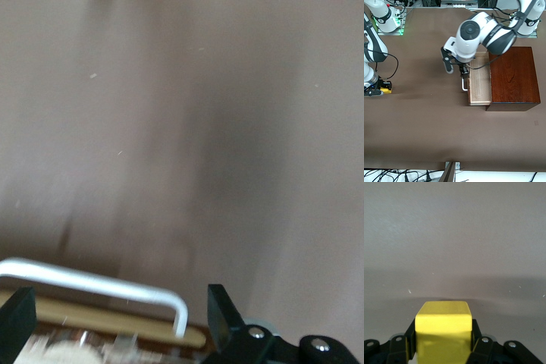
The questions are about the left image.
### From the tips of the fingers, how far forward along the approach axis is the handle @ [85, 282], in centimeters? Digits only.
13.8

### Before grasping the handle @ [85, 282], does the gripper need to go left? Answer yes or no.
yes

